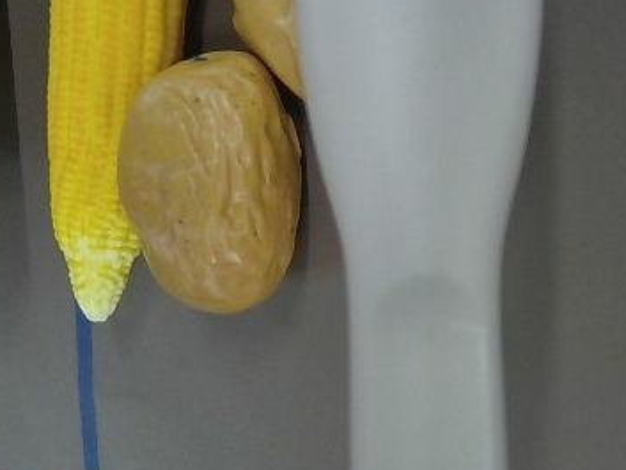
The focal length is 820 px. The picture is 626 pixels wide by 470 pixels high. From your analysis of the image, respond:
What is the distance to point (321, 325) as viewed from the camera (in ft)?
1.05

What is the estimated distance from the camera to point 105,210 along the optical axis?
32.1cm

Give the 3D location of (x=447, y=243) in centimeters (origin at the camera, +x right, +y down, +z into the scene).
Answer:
(2.1, 0.1, 12.5)

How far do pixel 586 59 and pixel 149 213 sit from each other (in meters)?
0.15

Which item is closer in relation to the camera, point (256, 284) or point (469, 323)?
point (469, 323)

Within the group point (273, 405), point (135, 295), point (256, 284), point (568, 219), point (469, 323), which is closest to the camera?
point (469, 323)

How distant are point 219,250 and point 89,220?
7.1 cm

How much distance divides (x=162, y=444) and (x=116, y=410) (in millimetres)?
30

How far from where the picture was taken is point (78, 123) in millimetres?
312

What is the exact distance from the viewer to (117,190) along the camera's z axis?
0.32 m

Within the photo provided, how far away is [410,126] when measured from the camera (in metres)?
0.12

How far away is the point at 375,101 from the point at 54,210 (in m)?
0.23

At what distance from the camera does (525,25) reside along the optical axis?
0.422 feet

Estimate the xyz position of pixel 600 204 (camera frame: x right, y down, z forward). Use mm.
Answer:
(91, -10, 257)

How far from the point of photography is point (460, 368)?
12.2 centimetres

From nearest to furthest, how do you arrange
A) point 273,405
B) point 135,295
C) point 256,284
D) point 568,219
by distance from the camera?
point 568,219, point 256,284, point 273,405, point 135,295

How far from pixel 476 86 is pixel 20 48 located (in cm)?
31.5

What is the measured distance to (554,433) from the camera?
275 mm

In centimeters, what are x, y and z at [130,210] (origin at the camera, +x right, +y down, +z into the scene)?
(-6.4, -0.9, 29.1)

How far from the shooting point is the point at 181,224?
280 millimetres

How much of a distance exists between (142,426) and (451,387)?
0.29m

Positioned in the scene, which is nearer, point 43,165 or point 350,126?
point 350,126

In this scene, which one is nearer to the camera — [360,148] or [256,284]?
[360,148]
